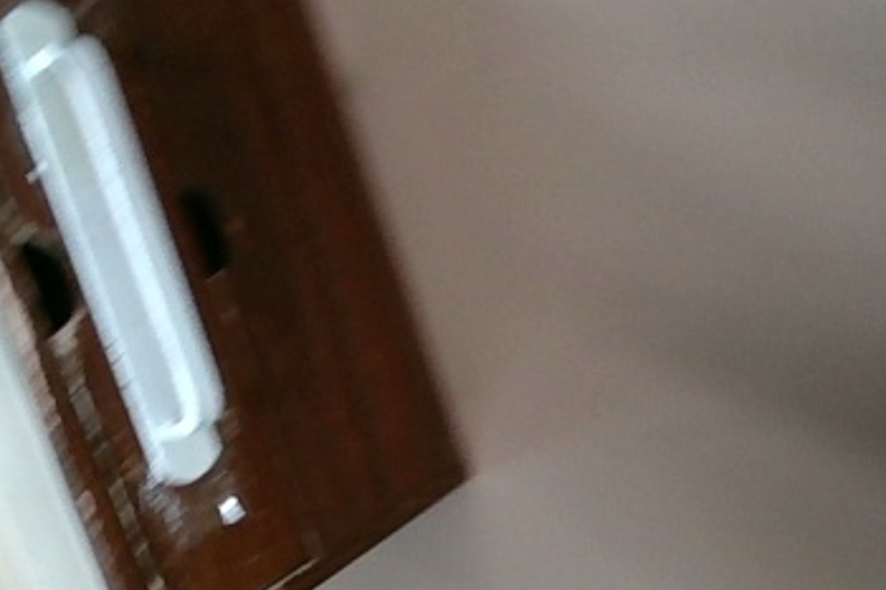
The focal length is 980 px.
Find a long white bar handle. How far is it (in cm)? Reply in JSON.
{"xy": [112, 274], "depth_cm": 41.3}
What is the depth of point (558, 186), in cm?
43.1
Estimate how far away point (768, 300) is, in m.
0.38
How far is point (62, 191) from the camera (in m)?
0.40
